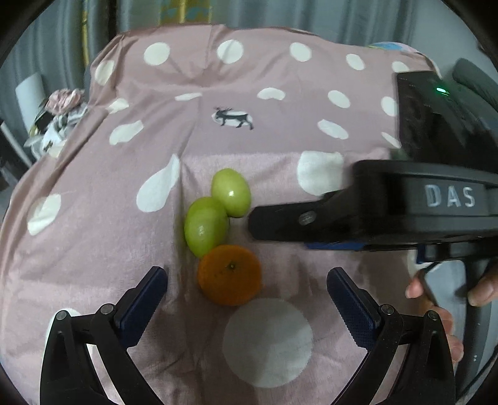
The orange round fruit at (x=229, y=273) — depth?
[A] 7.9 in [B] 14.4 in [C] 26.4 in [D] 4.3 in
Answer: D
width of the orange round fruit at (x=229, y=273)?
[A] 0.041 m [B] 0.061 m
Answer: A
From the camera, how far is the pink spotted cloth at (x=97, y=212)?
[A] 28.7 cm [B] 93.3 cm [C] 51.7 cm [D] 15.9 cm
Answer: D
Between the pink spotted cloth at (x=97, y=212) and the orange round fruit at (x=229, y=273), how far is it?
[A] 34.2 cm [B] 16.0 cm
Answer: B
